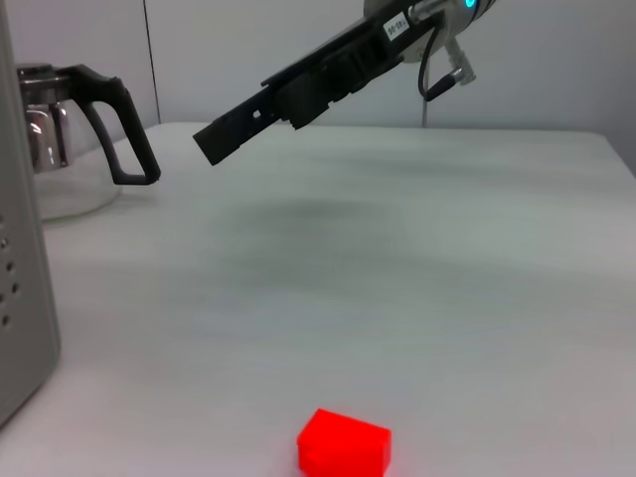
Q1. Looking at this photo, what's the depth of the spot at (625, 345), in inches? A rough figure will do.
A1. 12 in

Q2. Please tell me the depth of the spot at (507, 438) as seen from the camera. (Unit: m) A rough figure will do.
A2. 0.25 m

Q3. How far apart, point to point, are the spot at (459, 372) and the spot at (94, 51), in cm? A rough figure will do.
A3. 64 cm

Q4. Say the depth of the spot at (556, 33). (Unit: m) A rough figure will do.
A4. 0.73 m

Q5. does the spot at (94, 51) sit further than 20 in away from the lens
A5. yep

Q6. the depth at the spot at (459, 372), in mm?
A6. 297 mm

